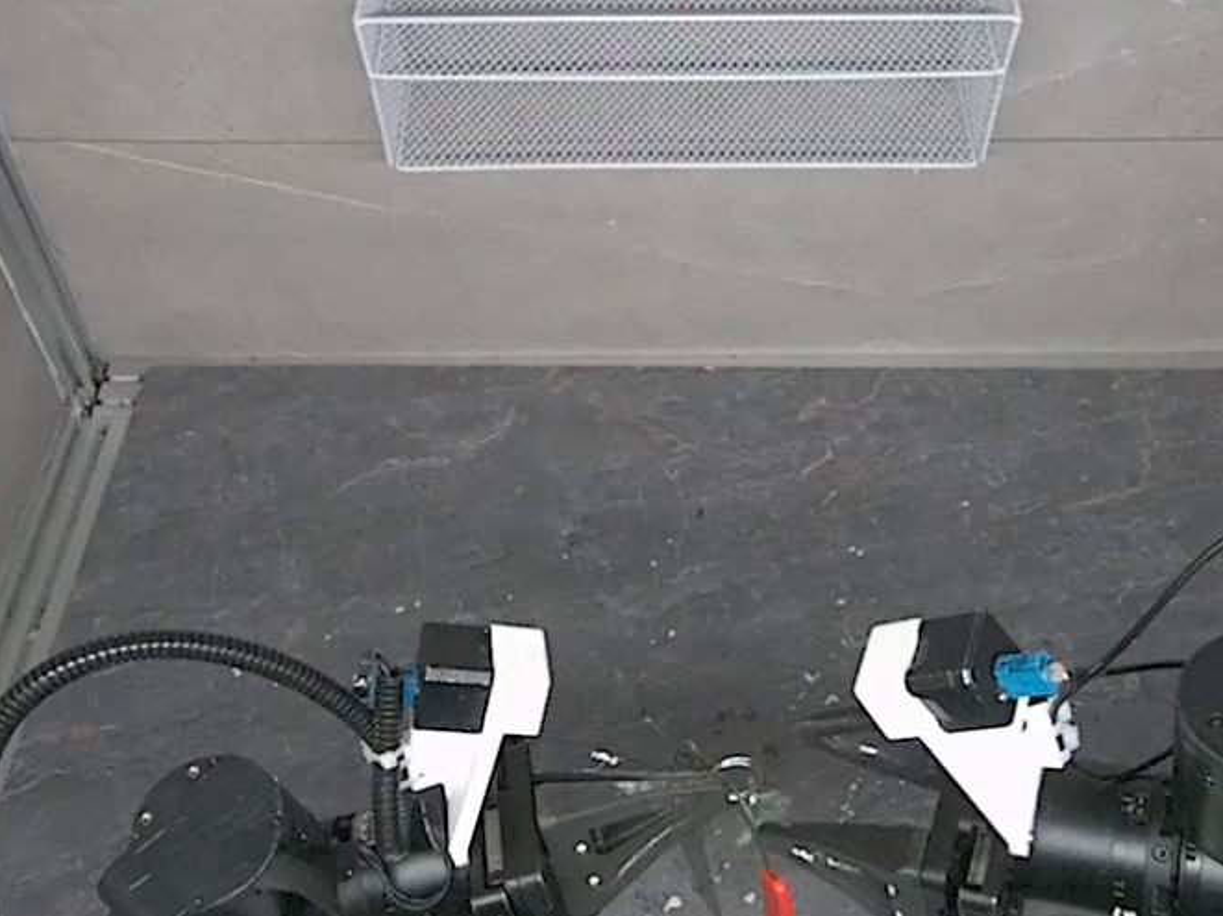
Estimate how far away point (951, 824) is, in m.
0.487
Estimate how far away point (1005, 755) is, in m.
0.499
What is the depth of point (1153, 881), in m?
0.470
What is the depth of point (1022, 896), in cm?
50.0
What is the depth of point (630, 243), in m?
1.168
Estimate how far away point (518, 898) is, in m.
0.504
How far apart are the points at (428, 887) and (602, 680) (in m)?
0.496
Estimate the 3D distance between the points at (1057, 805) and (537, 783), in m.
0.201
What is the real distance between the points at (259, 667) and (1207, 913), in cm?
33.6
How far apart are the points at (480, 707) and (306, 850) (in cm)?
8.7
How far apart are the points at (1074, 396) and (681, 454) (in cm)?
35.8
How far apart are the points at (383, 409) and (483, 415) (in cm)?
9.0
